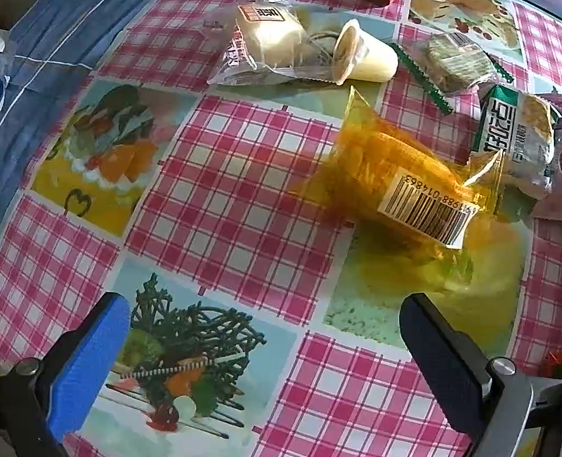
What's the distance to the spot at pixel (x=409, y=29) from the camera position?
Approx. 228mm.
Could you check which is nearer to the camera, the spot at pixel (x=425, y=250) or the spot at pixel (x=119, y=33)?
The spot at pixel (x=425, y=250).
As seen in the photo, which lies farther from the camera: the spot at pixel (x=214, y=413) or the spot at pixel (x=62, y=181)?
The spot at pixel (x=62, y=181).
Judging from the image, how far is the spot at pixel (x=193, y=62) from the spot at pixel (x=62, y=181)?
Approx. 140mm.
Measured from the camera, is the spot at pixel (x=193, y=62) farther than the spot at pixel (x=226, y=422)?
Yes.
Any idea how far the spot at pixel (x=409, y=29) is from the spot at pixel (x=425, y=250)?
Approx. 185mm.
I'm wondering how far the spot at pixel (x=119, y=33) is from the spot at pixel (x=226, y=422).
Approx. 344mm.
